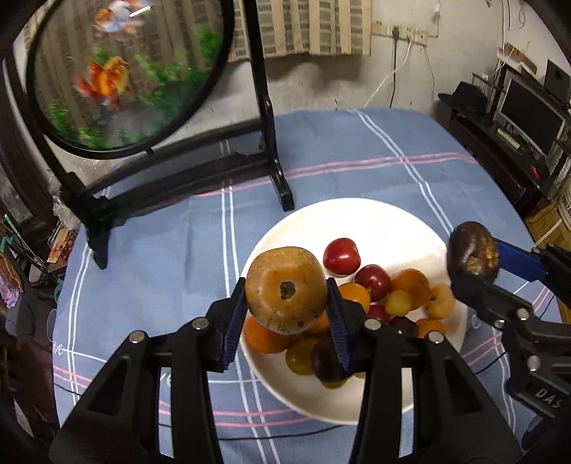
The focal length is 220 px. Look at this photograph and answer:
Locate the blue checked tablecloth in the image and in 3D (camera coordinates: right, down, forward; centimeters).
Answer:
[357, 150], at (12.9, -13.6, 36.0)

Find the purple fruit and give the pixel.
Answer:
(471, 252)

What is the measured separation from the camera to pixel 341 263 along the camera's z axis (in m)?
0.22

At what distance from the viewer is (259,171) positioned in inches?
13.20

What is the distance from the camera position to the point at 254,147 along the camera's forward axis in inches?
15.70

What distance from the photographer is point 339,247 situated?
0.22 meters

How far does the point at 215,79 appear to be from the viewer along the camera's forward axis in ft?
0.69

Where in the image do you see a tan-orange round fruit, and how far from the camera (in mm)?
(286,287), 102 mm

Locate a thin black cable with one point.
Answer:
(285, 436)

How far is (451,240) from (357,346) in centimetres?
8.5

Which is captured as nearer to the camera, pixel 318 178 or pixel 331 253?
pixel 331 253

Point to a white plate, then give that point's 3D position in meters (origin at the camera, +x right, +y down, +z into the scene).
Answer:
[385,221], at (0.128, -0.006, 0.259)

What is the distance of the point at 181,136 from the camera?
88.7 cm

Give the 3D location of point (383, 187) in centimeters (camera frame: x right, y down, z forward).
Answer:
(15.0, -6.0, 30.8)

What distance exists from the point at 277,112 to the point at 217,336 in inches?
39.56

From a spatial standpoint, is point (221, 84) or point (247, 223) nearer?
point (247, 223)

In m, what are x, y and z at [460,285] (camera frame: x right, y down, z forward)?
(0.098, 0.033, 0.090)

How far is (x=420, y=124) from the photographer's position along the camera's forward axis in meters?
0.42

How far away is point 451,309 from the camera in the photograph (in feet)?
0.56

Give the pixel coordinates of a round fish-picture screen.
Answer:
(121, 75)

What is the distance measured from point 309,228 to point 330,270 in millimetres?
60

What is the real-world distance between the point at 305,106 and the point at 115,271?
0.96 metres

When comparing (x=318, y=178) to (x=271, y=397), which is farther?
(x=318, y=178)
